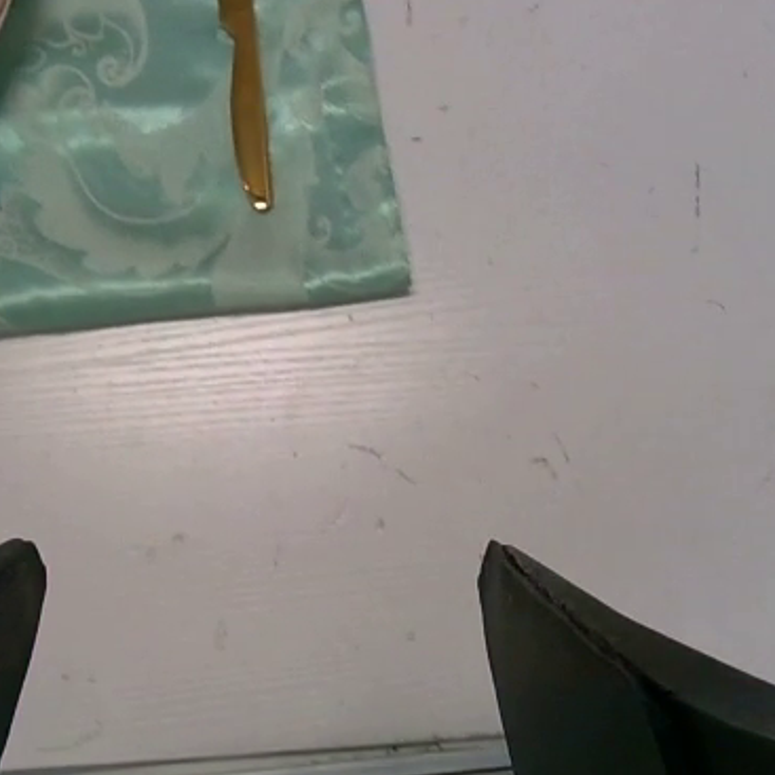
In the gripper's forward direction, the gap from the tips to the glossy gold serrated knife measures 34.1 centimeters.
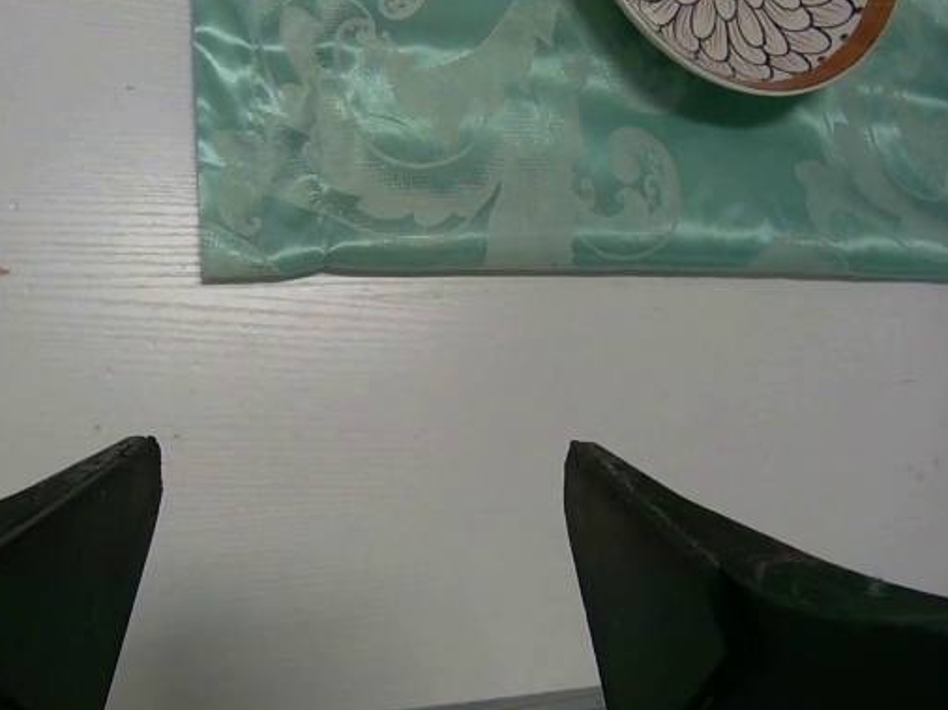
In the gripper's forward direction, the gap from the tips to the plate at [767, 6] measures 35.0 centimeters.
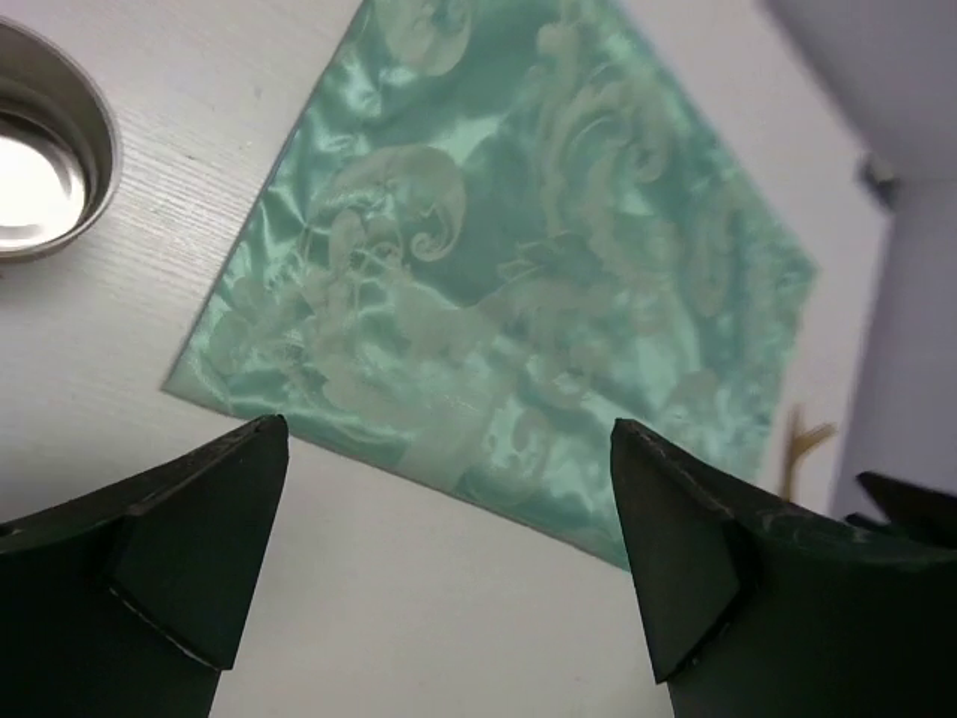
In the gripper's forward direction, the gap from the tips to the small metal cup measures 15.9 centimeters.
